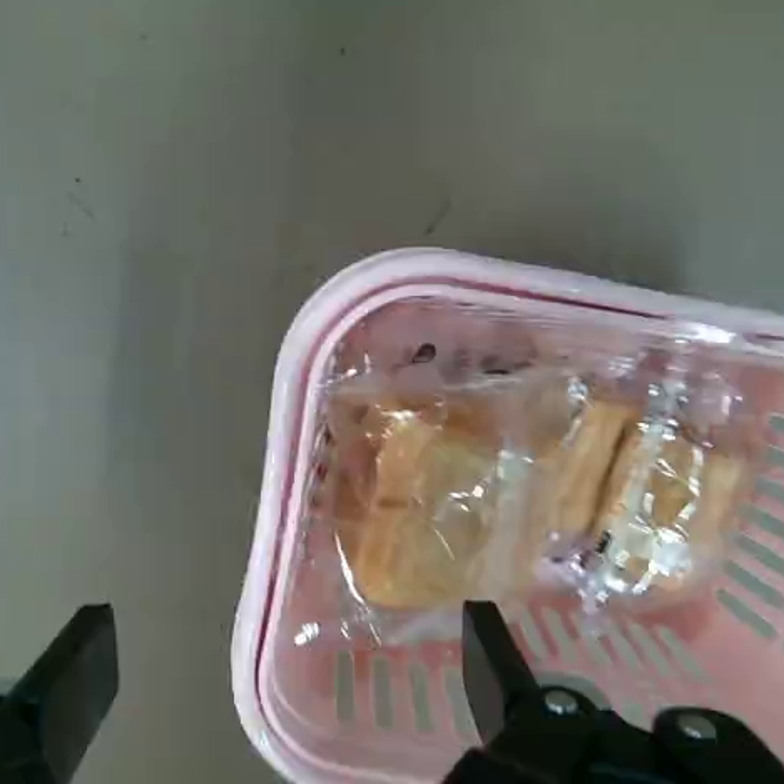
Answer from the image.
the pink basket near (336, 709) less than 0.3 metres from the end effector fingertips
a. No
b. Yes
b. Yes
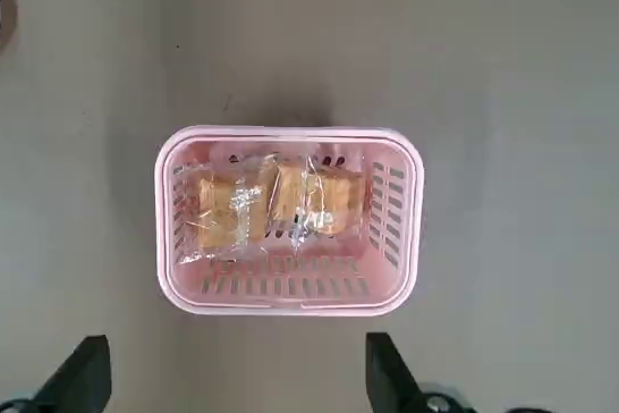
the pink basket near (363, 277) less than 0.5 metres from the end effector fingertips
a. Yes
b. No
a. Yes
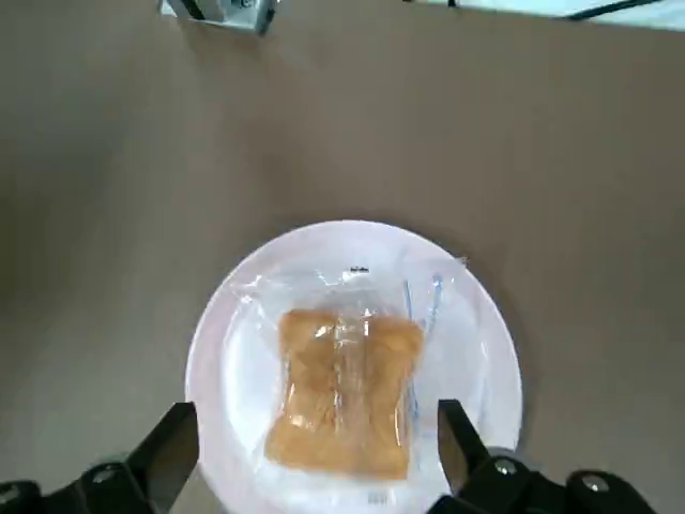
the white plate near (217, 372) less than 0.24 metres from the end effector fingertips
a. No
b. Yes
b. Yes
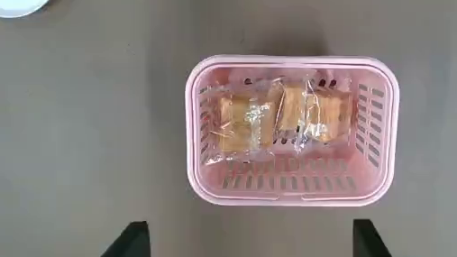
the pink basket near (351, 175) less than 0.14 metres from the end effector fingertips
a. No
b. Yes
a. No
